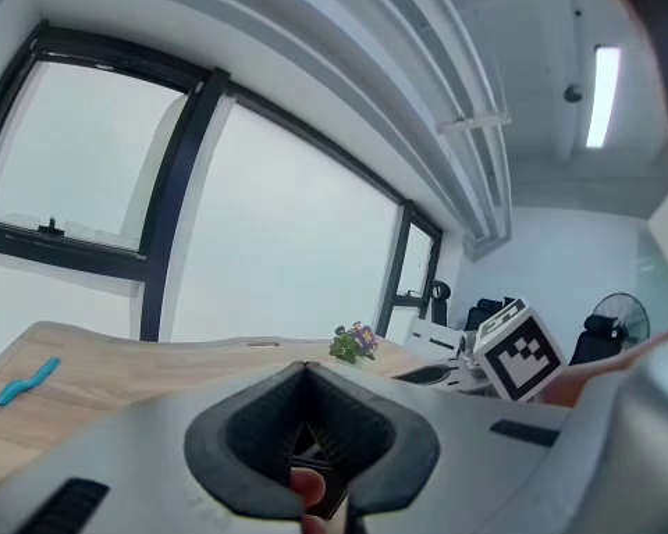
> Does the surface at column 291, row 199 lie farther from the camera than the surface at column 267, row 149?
yes
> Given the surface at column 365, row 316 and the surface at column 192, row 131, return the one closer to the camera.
the surface at column 192, row 131
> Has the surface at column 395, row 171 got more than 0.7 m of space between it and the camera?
yes
